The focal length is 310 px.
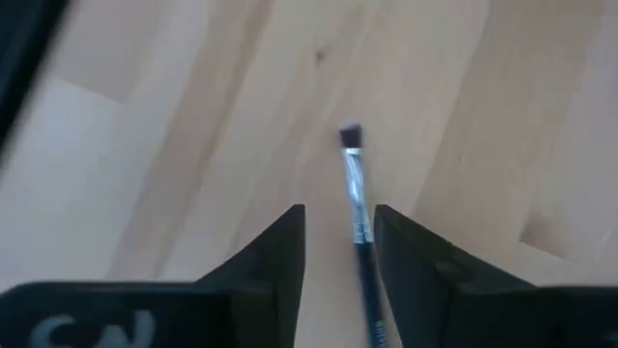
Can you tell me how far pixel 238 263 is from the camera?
66 mm

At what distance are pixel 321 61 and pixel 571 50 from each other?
12.5 cm

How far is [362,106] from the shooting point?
15.6 cm

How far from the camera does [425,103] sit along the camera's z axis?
0.508 ft

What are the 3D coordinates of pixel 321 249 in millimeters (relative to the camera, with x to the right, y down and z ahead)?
(6, 36, 150)

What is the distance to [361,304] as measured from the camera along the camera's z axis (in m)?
0.146

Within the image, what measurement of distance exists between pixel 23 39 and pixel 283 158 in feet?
0.501

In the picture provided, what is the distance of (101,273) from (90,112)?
8.2 cm

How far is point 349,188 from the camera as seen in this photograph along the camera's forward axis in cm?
15.2

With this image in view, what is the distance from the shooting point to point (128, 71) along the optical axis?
0.539 ft

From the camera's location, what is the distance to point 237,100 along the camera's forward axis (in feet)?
0.524

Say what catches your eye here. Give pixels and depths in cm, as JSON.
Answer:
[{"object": "brush", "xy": [354, 184], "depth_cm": 15.2}]

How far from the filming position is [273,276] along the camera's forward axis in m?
0.065

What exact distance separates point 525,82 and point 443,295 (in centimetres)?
14.0

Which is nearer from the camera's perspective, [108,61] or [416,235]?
[416,235]

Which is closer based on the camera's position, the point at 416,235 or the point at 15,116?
the point at 416,235

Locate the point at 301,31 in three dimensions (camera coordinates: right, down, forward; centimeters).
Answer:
(-0.4, -7.4, 16.2)
